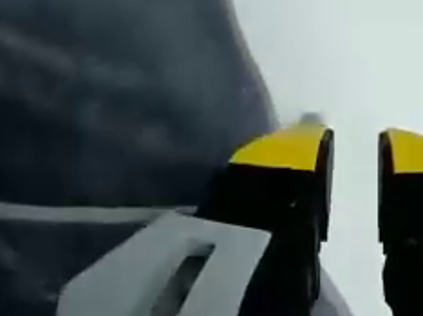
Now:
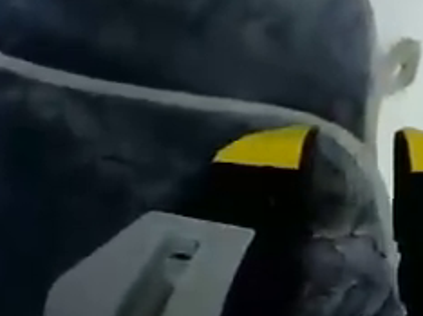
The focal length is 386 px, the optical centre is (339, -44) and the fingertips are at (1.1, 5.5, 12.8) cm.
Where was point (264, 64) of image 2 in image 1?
[166, 162]
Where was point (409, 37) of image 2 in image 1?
[309, 110]
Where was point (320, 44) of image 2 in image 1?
[219, 133]
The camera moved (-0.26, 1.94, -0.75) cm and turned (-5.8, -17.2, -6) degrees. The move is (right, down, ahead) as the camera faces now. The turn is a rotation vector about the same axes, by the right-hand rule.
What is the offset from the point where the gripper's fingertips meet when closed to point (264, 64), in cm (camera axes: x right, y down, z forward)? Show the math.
Same point in image 1: (166, 162)
Lens distortion: too large to triangulate
Depth: about 17.2 cm
Right of the camera: about -3.5 cm
Down from the camera: about 5.0 cm
Offset = (right, down, depth) - fingertips = (-3.5, 5.0, 17.2) - (1.1, 5.5, 12.8) = (-4.6, -0.5, 4.4) cm
Between the fingers? no
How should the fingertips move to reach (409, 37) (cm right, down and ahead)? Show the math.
Same point in image 1: (309, 110)
Lens distortion: too large to triangulate
Depth: about 22.5 cm
Right of the camera = (x - centre x) * depth / focal length = (409 - 339) * 22.5 / 386 = 4.1 cm
Down from the camera = (y - centre y) * depth / focal length = (37 - (-44)) * 22.5 / 386 = 4.7 cm
Offset = (right, down, depth) - fingertips = (4.1, 4.7, 22.5) - (1.1, 5.5, 12.8) = (3.0, -0.8, 9.7) cm
Between the fingers? no
